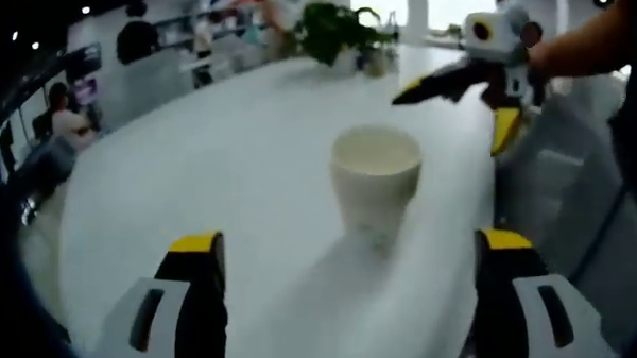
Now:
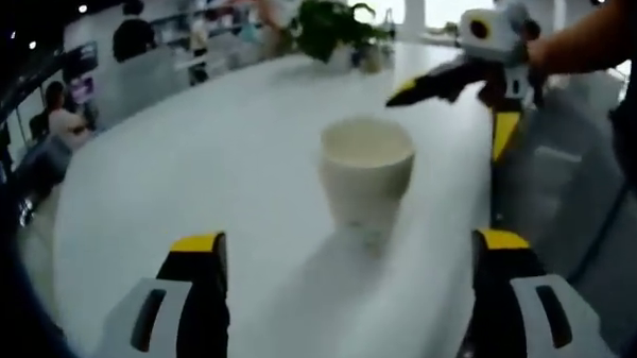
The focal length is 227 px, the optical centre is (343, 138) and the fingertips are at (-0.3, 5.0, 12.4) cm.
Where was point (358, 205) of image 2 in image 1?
[368, 210]
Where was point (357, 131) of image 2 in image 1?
[365, 140]
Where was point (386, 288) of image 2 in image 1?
[393, 289]
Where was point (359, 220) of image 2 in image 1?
[368, 224]
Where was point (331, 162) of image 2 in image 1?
[342, 169]
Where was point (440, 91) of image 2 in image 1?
[443, 91]
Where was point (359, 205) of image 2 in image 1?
[369, 210]
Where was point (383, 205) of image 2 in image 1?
[391, 210]
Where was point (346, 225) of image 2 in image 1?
[356, 229]
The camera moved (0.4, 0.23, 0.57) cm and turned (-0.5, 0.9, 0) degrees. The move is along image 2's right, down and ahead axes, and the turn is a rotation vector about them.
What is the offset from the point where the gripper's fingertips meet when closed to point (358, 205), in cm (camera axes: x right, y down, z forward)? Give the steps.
Same point in image 1: (368, 210)
Lens distortion: small
Without the rotation = (368, 210) rotated by (0.5, -0.9, 0) degrees = (364, 208)
Disparity in x = 364 − 358 = 6 px, too small to triangulate
Depth by eye ≈ 15.5 cm
Right of the camera = (x − centre x) × depth ÷ focal length = (358 − 343) × 15.5 ÷ 227 = 1.0 cm
Down from the camera = (y − centre y) × depth ÷ focal length = (205 − 138) × 15.5 ÷ 227 = 4.6 cm
Offset = (right, down, depth) − fingertips = (1.0, 4.6, 15.5) − (-0.3, 5.0, 12.4) = (1.3, -0.4, 3.1) cm
Is that point where the fingertips would close? no
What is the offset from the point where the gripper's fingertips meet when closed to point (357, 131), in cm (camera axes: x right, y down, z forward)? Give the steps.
Same point in image 1: (365, 140)
Lens distortion: small
Without the rotation = (365, 140) rotated by (0.5, -0.9, 0) degrees = (361, 138)
Disparity in y = 138 − 131 = 7 px, too small to triangulate
Depth by eye ≈ 18.9 cm
Right of the camera = (x − centre x) × depth ÷ focal length = (357 − 343) × 18.9 ÷ 227 = 1.2 cm
Down from the camera = (y − centre y) × depth ÷ focal length = (131 − 138) × 18.9 ÷ 227 = -0.6 cm
Offset = (right, down, depth) − fingertips = (1.2, -0.6, 18.9) − (-0.3, 5.0, 12.4) = (1.5, -5.6, 6.5) cm
Is that point where the fingertips would close? no
